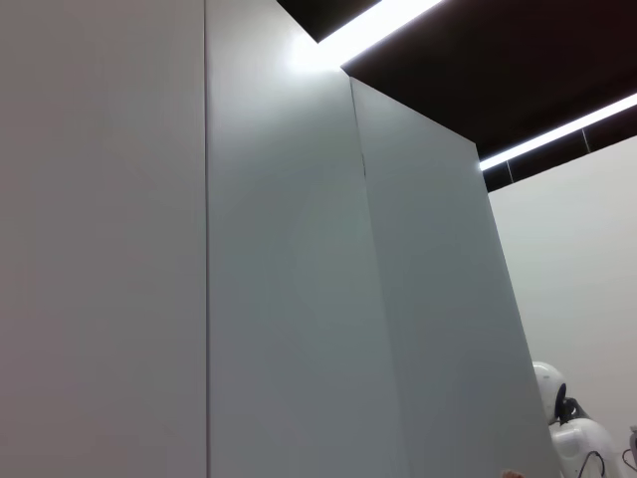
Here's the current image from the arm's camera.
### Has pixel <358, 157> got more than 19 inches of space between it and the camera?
yes

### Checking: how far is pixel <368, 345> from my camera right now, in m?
around 0.870 meters

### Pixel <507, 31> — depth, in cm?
around 365.3 centimeters

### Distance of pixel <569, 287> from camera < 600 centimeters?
yes

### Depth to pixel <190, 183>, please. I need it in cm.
around 67.5 centimeters

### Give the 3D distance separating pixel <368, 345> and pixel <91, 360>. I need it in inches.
around 17.9 inches

